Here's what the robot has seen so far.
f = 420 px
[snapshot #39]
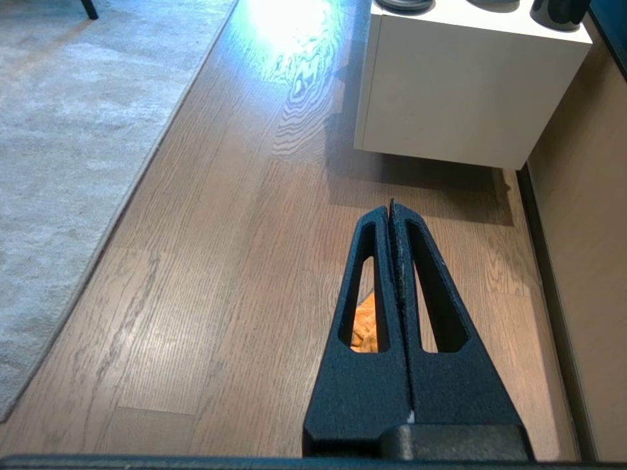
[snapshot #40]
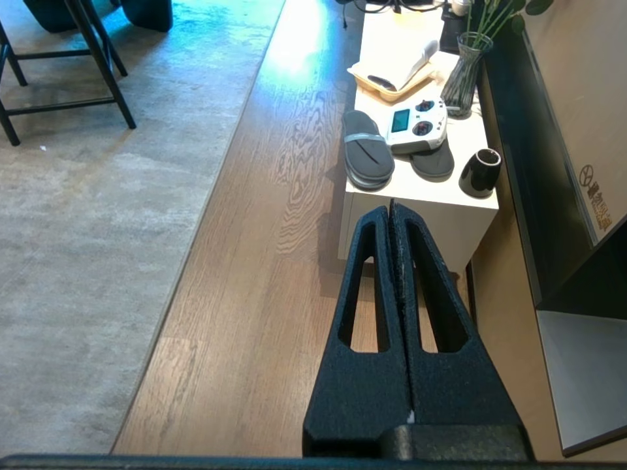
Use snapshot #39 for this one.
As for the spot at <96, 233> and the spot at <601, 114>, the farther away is the spot at <96, 233>.
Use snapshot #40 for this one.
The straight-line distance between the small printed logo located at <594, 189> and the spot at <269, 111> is 138.9 centimetres.
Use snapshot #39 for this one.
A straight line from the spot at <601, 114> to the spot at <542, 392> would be 52.7 centimetres long.
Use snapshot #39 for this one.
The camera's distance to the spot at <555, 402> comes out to 72.8 centimetres.
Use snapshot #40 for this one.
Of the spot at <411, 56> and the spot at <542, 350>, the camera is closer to the spot at <542, 350>.
